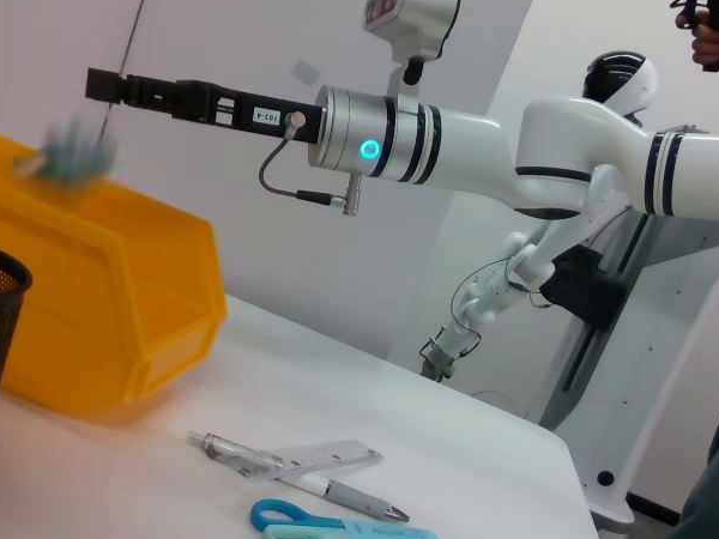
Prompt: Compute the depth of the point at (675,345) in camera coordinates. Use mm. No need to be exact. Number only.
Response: 1962

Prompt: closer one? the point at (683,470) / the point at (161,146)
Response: point at (161,146)

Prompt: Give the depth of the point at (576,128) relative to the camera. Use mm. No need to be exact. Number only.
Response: 598

